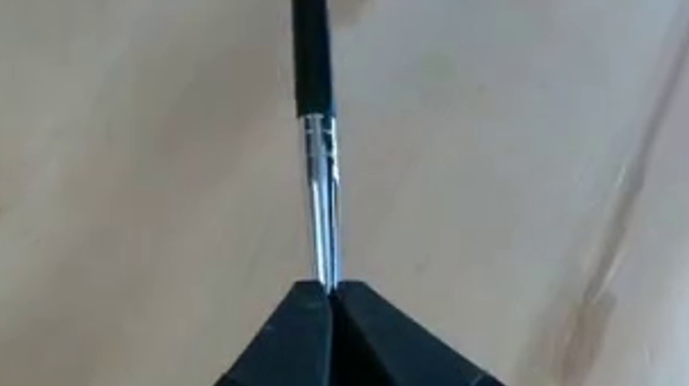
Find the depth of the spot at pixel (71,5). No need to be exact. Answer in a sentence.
Looking through the camera, the spot at pixel (71,5) is about 0.17 meters away.

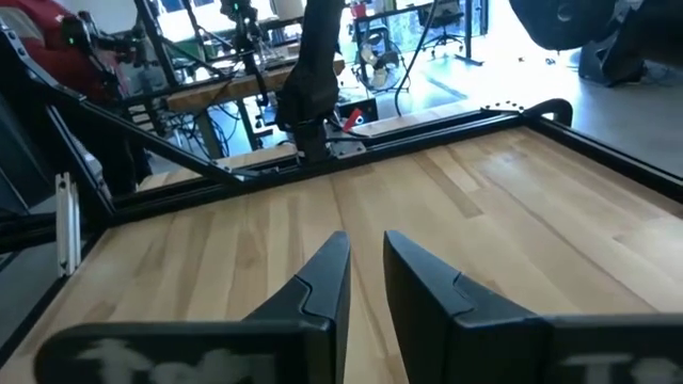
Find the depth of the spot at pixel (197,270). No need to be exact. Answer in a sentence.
Looking through the camera, the spot at pixel (197,270) is about 0.42 meters away.

